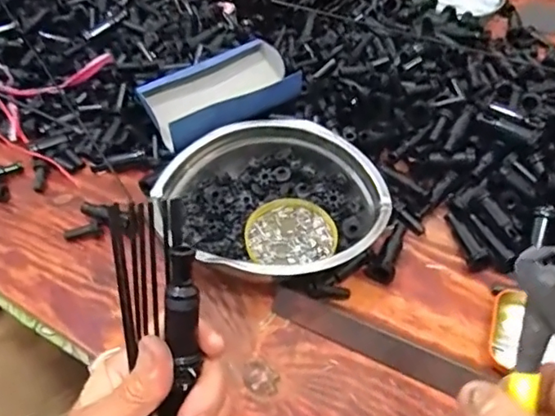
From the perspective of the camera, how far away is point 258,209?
0.553 m

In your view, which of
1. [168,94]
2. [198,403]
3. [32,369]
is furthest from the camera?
[32,369]

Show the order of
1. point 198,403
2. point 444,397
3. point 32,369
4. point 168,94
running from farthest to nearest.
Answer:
point 32,369 > point 168,94 > point 444,397 > point 198,403

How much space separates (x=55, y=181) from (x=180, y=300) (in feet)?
1.371

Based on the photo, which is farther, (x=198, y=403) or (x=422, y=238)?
(x=422, y=238)

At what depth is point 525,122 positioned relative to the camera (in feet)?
1.950

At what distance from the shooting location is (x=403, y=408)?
452mm

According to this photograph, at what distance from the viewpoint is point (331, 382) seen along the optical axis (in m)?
0.468

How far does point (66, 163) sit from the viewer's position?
0.653 metres

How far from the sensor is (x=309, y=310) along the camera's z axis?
19.78 inches

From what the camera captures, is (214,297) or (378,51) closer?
(214,297)

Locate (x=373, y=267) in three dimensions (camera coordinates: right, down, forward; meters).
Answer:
(0.089, 0.055, 0.524)

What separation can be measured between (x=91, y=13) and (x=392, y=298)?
0.622 m

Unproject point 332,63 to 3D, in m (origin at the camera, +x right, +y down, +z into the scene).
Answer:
(0.064, -0.169, 0.658)

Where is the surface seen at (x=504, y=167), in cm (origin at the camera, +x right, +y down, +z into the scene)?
(22.7, -4.0, 57.1)

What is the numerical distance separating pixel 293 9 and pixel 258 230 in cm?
39.1

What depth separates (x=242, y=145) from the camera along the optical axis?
0.598 metres

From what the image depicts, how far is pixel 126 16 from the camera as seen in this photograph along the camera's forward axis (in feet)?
2.542

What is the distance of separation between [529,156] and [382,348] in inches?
10.26

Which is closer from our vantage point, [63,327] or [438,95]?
[63,327]

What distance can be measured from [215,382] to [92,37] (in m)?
0.590

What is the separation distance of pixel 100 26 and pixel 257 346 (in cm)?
50.7

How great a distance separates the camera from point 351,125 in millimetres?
622
